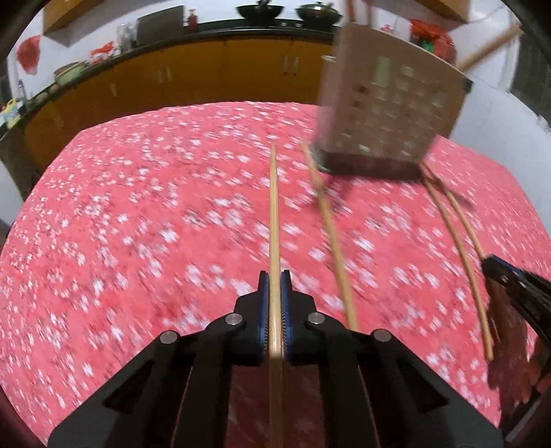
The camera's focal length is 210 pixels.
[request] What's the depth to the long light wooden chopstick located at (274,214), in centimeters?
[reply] roughly 15.6 centimetres
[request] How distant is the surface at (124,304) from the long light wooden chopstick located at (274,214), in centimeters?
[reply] roughly 12.7 centimetres
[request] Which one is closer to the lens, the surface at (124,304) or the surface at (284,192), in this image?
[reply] the surface at (124,304)
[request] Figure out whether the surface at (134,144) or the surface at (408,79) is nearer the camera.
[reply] the surface at (408,79)
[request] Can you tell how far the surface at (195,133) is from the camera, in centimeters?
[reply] roughly 23.6 centimetres
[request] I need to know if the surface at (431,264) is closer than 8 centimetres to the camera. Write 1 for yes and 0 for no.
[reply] 0
